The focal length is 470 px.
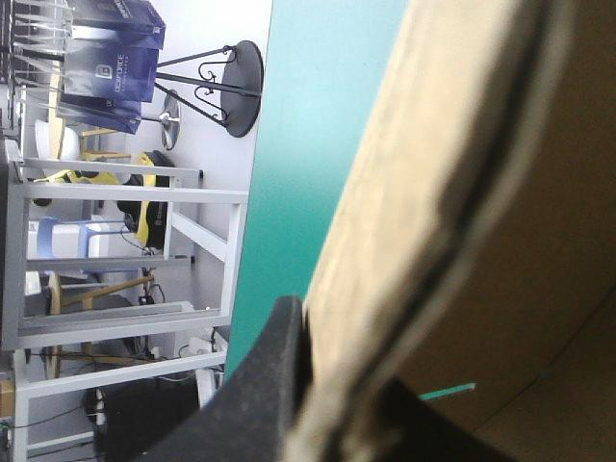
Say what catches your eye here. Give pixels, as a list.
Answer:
- box [500,193]

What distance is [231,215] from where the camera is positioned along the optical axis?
1.964 metres

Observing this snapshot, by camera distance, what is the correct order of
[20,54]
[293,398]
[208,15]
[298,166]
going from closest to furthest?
[293,398]
[298,166]
[20,54]
[208,15]

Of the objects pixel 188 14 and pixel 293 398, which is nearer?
pixel 293 398

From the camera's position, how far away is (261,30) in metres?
2.003

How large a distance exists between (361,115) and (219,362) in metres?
1.804

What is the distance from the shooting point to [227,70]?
7.483 feet

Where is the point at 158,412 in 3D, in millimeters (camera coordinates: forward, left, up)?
(1990, 607, -851)

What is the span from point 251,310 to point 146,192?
129.9 cm

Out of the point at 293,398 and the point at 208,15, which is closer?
the point at 293,398

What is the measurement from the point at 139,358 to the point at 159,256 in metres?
0.676

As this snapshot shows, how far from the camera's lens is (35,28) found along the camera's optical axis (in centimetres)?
188.6

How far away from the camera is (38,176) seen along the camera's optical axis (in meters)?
2.726

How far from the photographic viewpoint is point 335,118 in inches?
17.15

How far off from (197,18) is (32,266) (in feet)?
5.588

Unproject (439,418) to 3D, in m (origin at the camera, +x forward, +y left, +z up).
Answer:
(0.068, -0.019, -0.030)

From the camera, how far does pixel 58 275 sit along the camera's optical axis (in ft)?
10.350

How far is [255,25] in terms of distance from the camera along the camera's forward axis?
6.723 ft
